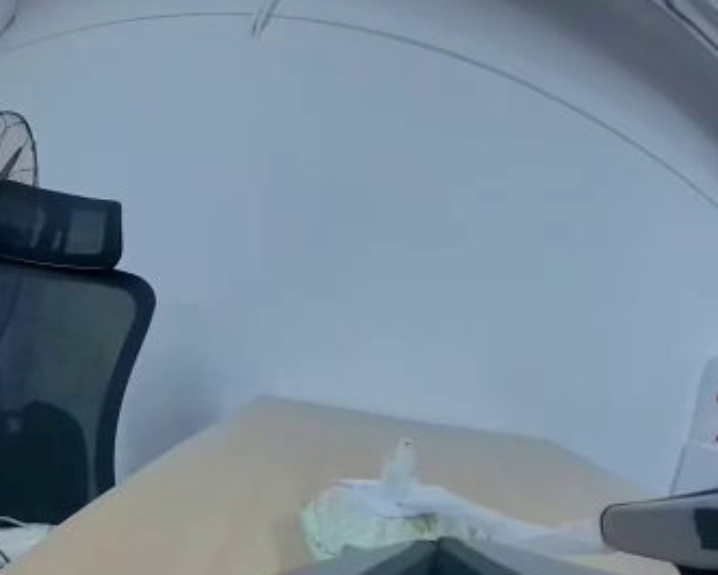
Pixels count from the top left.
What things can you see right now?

I can see a table, a black mesh chair, part of a fan, a soft pale package, a pale wall and a partly visible white object at the right edge.

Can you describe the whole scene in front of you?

I'm looking across a light wooden table towards a plain, pale wall. A soft, pale green and white package with a tuft sticking up sits on the table near my gripper. A black mesh office chair stands on the left, with part of a fan behind it.

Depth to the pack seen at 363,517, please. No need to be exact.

219 mm

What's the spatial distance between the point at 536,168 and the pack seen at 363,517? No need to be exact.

1281 mm

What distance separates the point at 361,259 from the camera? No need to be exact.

1040 mm

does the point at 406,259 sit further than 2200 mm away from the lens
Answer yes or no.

no

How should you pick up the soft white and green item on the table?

Pinch it gently, without crushing it.

